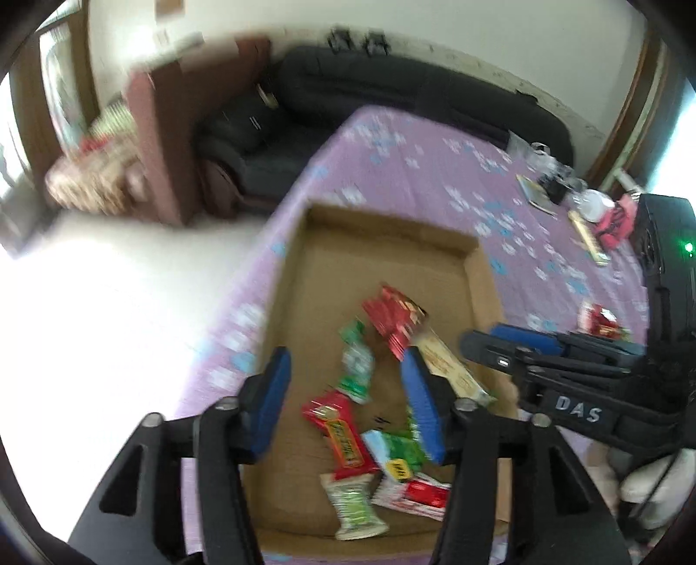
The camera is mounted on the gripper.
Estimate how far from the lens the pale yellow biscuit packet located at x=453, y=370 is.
19.3cm
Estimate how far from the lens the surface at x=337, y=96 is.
112.0cm
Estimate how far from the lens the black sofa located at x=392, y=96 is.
109.4cm
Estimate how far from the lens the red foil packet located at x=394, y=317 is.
20.4cm
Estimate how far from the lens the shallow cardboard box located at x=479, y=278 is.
26.5cm
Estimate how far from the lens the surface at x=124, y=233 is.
116.2cm
